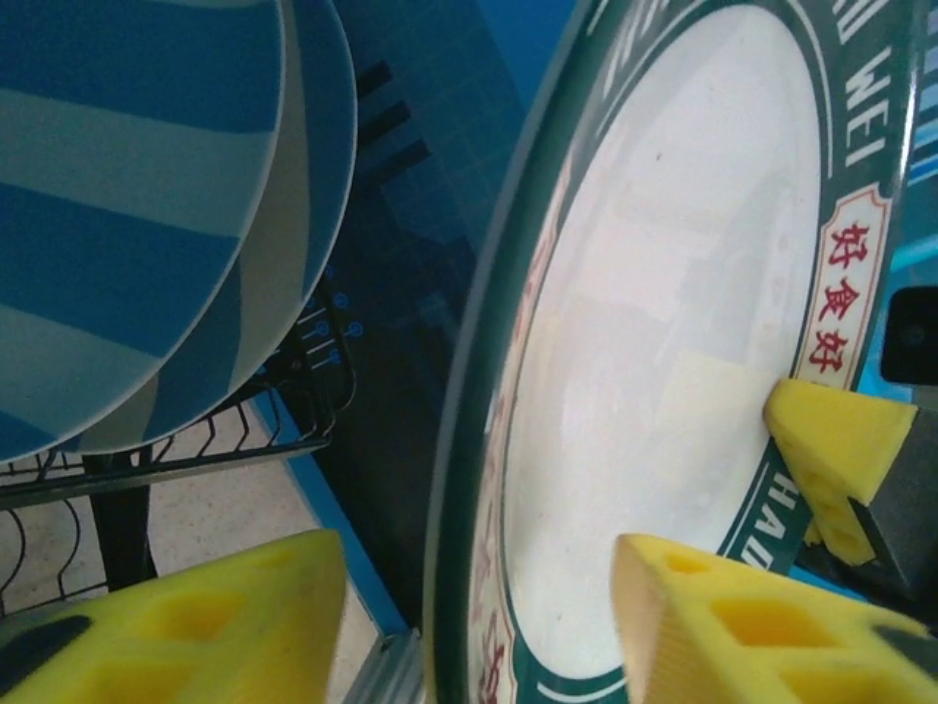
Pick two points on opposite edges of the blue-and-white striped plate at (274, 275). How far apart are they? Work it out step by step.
Actual span ≈ 13.9 cm
Edges: (154, 439), (346, 46)
Apparent span = √((346 − 154)² + (439 − 46)²) = 437 px
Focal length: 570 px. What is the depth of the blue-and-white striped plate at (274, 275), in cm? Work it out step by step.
Depth = focal length × actual span ÷ apparent span = 570 × 13.9 ÷ 437 = 18.1 cm
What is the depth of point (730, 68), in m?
0.12
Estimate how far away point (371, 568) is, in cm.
73.8
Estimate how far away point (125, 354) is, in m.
0.15
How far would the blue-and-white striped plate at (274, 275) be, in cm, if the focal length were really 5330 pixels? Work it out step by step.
Depth = focal length × actual span ÷ apparent span = 5330 × 13.9 ÷ 437 = 169.5 cm
